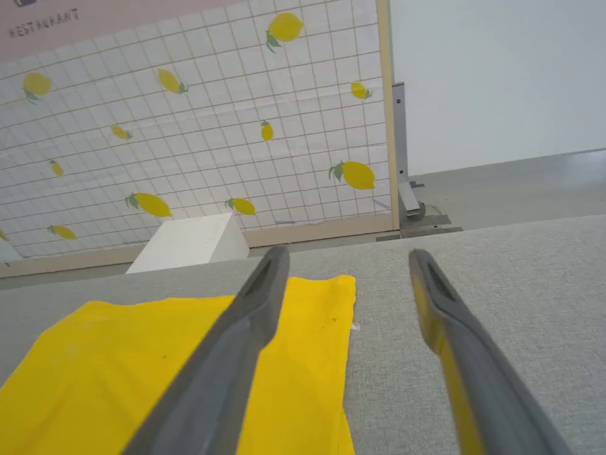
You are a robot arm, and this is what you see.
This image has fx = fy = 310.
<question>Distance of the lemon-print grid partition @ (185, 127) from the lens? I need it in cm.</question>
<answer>Somewhere near 79.3 centimetres.</answer>
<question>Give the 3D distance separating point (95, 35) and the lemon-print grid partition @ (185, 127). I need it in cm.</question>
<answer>The distance is about 24.8 centimetres.</answer>
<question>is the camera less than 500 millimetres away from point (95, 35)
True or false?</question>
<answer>false</answer>
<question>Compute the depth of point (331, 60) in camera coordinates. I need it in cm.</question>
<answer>Its depth is about 66.3 centimetres.</answer>
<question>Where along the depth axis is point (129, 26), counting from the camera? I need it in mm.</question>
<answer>The camera is 669 millimetres from point (129, 26).</answer>
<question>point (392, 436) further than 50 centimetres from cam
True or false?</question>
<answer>false</answer>
